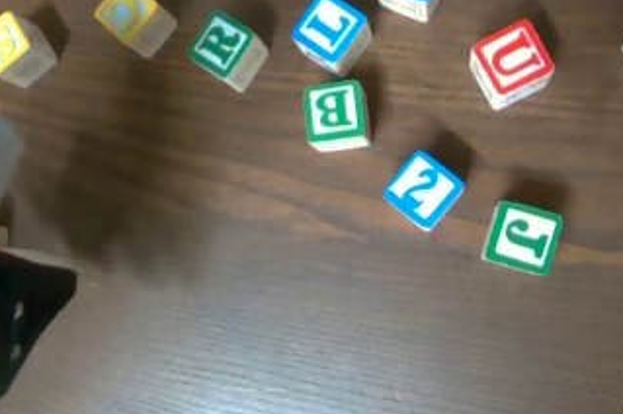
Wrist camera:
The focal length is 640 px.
1. Let's figure out how wide the green-framed cube at (526, 231) is. I need it in millimetres.
31
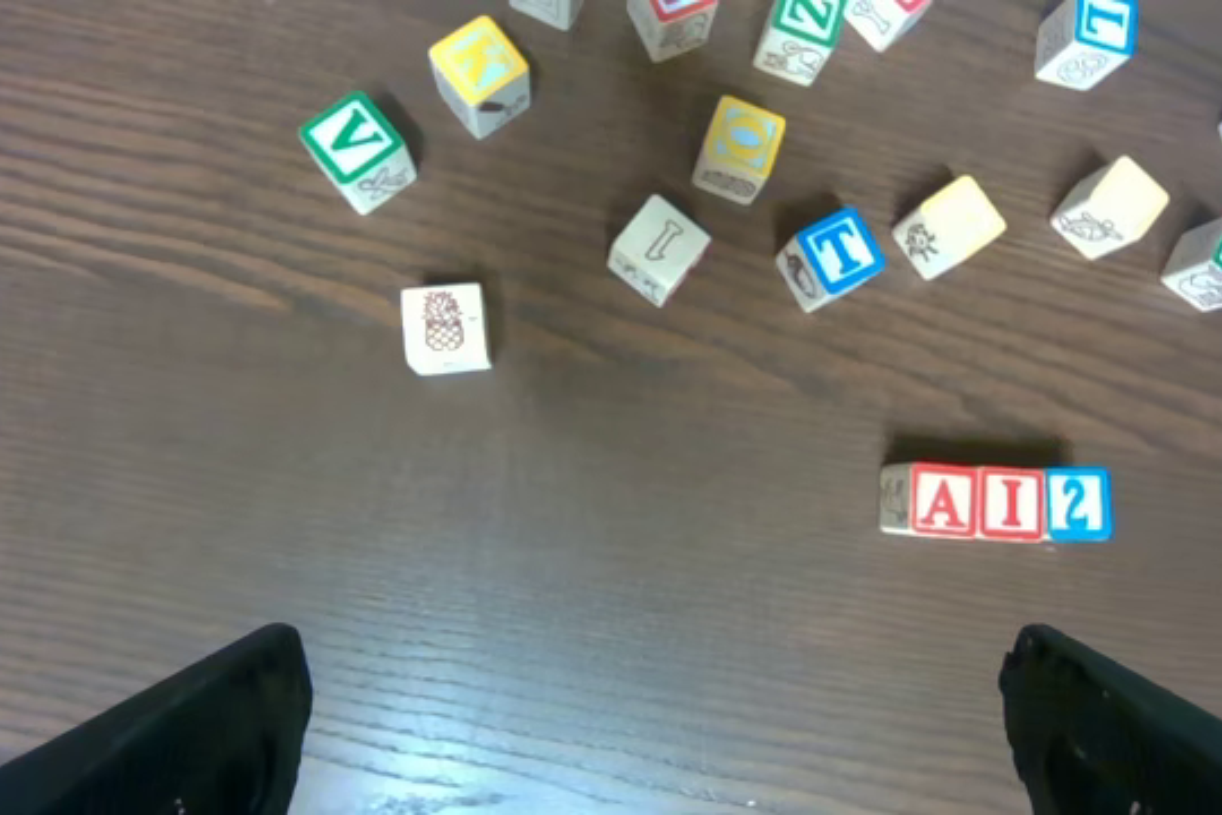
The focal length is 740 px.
2. Let's figure out how wide the pineapple-picture block at (442, 309) is. I need it in millimetres.
32
